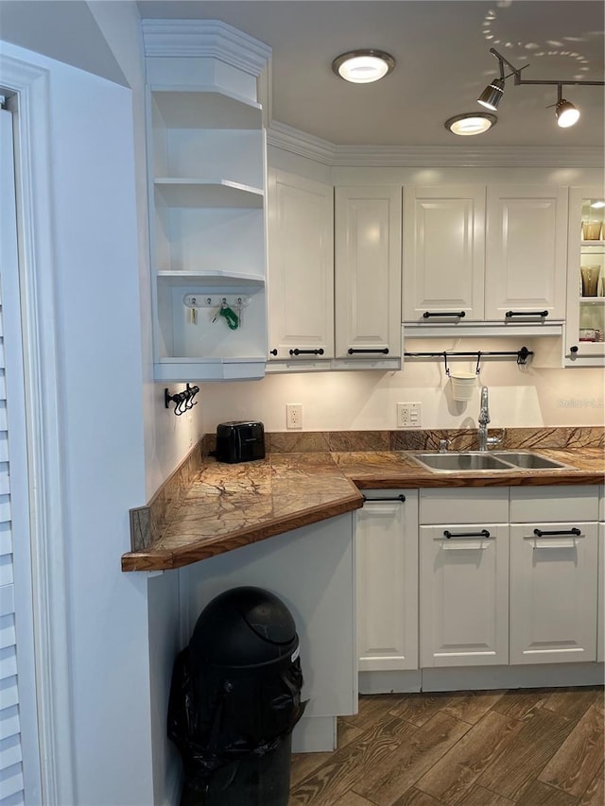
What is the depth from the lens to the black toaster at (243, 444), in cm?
252.0
